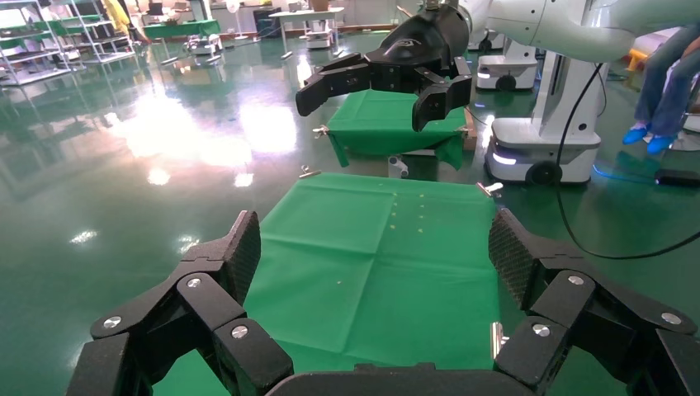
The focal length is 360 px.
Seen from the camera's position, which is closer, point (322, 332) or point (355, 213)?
point (322, 332)

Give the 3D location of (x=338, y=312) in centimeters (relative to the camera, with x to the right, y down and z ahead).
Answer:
(-2.2, 18.8, 61.4)

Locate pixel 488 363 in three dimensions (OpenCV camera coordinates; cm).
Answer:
(20.8, 24.5, 54.2)

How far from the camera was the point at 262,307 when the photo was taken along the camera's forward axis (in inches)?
24.30

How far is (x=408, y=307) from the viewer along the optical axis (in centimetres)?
62.7

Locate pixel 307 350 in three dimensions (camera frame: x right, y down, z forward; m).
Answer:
(-0.067, 0.229, 0.553)

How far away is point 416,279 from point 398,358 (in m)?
0.174

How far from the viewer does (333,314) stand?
24.01 inches

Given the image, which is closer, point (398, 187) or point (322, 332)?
point (322, 332)

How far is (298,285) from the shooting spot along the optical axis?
2.166ft

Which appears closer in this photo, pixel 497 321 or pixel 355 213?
pixel 497 321

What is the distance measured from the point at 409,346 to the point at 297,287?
22.2 centimetres

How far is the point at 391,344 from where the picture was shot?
0.566m

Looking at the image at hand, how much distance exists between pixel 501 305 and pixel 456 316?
0.089 meters

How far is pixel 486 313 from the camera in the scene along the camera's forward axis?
2.027ft

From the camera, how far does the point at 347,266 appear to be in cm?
70.5

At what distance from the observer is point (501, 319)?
61.1 centimetres

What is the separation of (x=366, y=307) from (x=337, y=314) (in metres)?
0.054

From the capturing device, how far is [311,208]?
0.866 meters

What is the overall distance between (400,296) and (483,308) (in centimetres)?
14.4

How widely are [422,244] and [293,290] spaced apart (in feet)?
0.946
